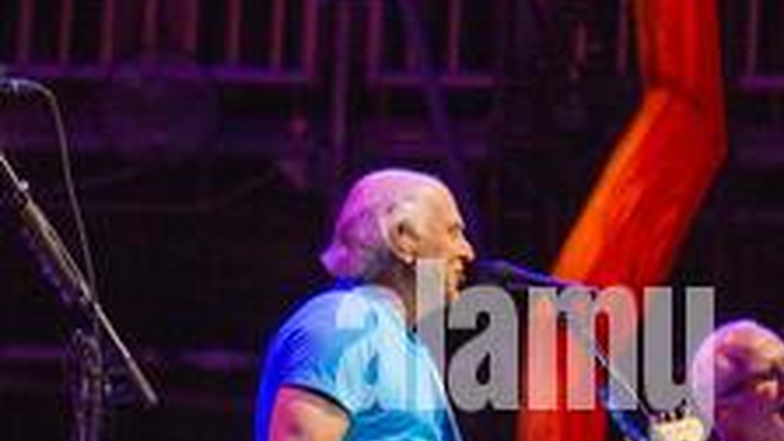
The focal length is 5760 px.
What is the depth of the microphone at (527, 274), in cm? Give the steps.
Edges: (476, 266), (592, 290)
True span parallel to the image plane ≈ 21.7 cm
Span in the image = sqrt((592 - 476)^2 + (290 - 266)^2) = 118 px
Depth = focal length * true span / span in the image = 5760 * 21.7 / 118 = 1059.3 cm
